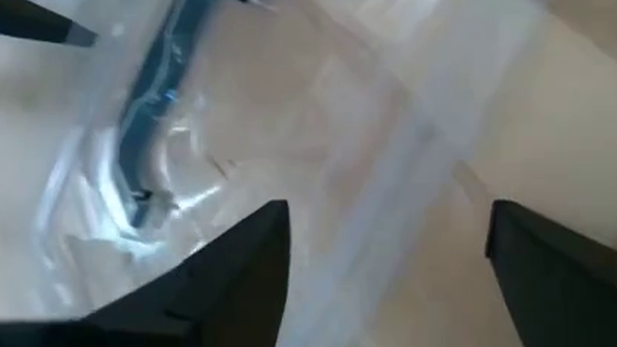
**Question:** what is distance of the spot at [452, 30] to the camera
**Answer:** Around 0.104m.

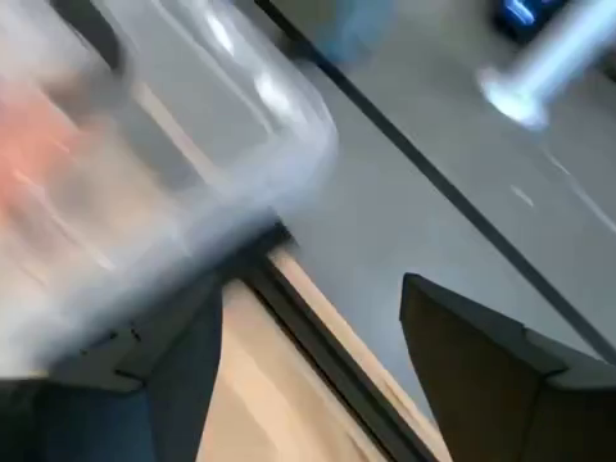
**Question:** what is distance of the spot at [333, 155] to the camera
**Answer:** Around 1.387m.

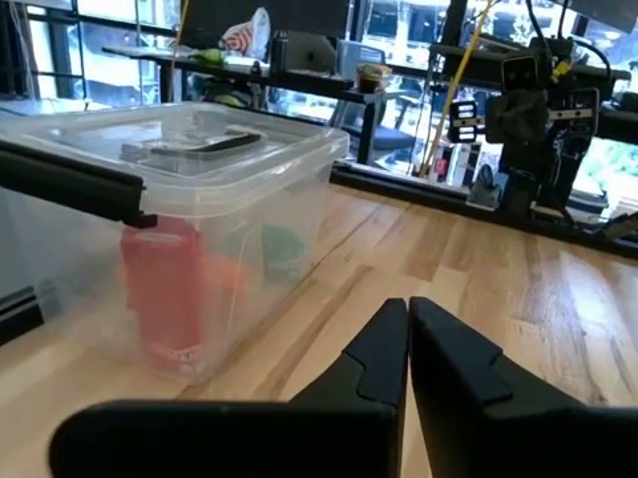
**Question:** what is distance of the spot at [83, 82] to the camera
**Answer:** Around 4.107m.

